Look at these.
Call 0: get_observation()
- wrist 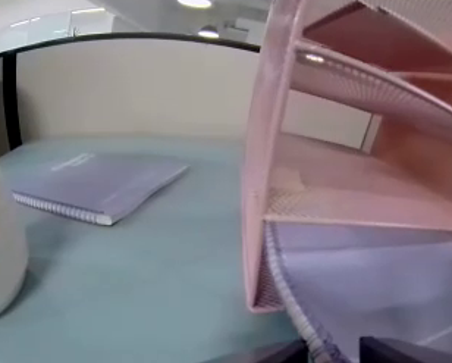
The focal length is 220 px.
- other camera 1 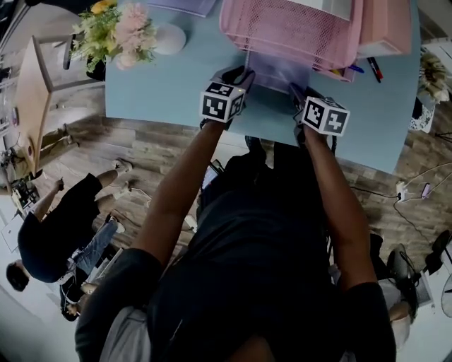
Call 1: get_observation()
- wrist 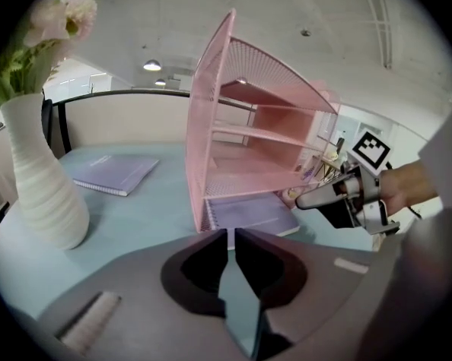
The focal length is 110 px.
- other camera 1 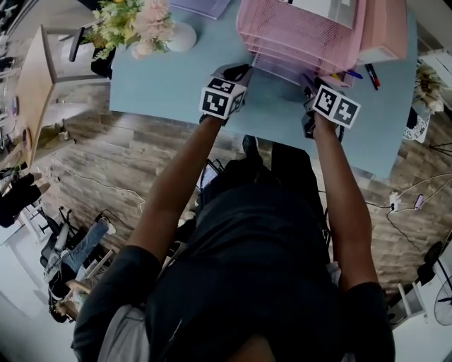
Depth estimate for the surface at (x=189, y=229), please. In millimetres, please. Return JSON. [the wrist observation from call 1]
{"result_mm": 182}
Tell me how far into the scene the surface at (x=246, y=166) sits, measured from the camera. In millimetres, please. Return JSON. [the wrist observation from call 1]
{"result_mm": 254}
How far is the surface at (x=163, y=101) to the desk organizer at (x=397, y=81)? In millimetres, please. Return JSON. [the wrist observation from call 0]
{"result_mm": 619}
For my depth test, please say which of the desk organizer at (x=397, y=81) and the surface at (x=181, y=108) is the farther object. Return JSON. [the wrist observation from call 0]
{"result": "surface at (x=181, y=108)"}
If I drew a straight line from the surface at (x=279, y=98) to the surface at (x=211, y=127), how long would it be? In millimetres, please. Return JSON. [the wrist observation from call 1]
{"result_mm": 219}
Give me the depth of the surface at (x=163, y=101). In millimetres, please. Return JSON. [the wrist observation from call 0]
{"result_mm": 626}
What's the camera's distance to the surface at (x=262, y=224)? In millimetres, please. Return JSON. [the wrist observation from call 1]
{"result_mm": 205}
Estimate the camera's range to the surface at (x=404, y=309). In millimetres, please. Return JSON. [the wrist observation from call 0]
{"result_mm": 87}
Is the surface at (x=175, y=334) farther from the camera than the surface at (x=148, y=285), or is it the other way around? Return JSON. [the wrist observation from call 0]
{"result": "surface at (x=148, y=285)"}
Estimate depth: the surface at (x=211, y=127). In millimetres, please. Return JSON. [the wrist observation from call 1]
{"result_mm": 91}
